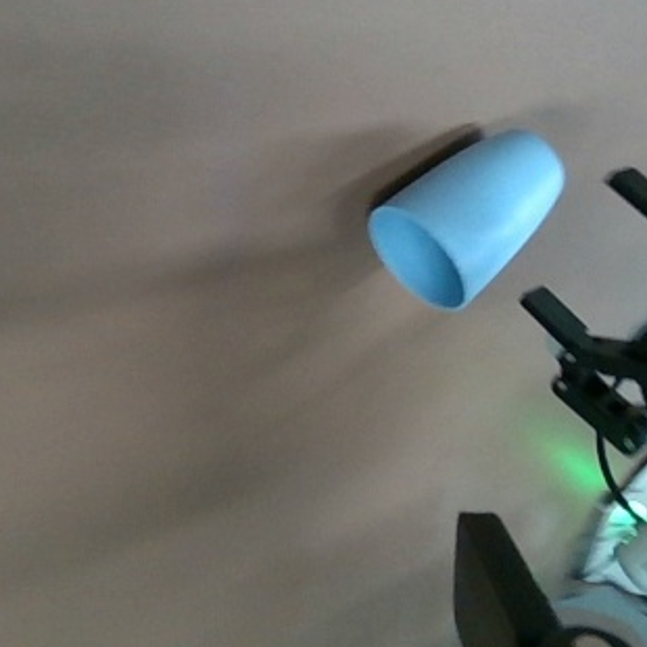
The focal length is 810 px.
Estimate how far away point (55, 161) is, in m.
0.359
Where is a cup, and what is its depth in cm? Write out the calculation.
Position in the image: (451, 230)
Edges: (398, 279), (540, 137)
Size in the image = sqrt((540 - 398)^2 + (279 - 137)^2) = 201 px
Physical size: about 12.4 cm
Depth = focal length * physical size / size in the image = 810 * 12.4 / 201 = 50.0 cm
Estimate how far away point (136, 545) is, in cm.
52.0
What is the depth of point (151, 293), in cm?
42.7
